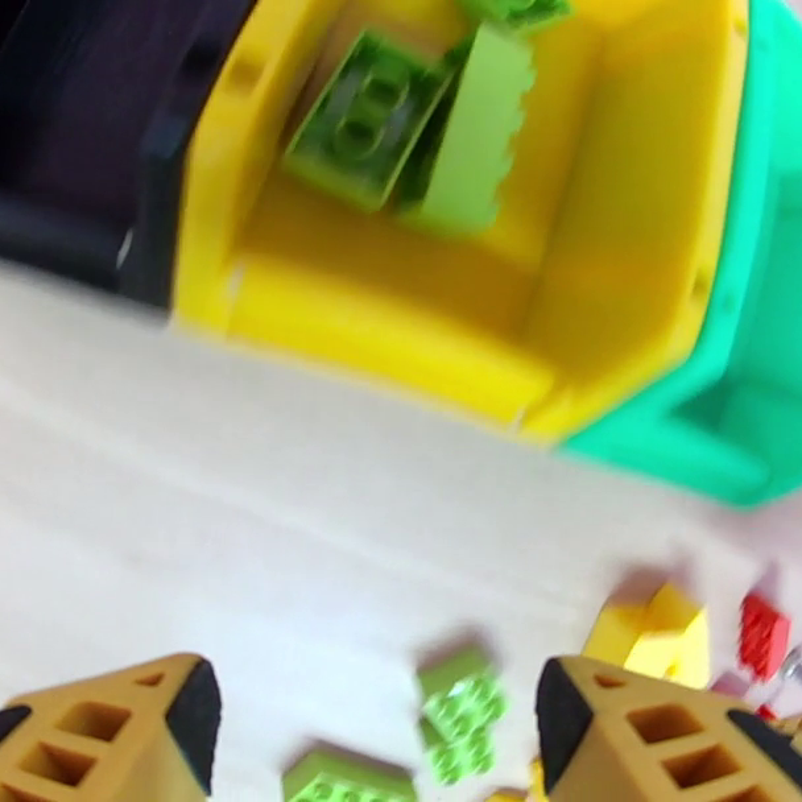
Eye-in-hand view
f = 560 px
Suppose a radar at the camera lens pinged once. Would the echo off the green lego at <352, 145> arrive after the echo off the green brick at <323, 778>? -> No.
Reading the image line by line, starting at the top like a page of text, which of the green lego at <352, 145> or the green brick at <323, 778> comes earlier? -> The green lego.
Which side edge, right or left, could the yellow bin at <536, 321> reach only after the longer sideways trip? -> Left.
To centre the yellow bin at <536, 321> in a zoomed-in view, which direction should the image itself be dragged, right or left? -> Left.
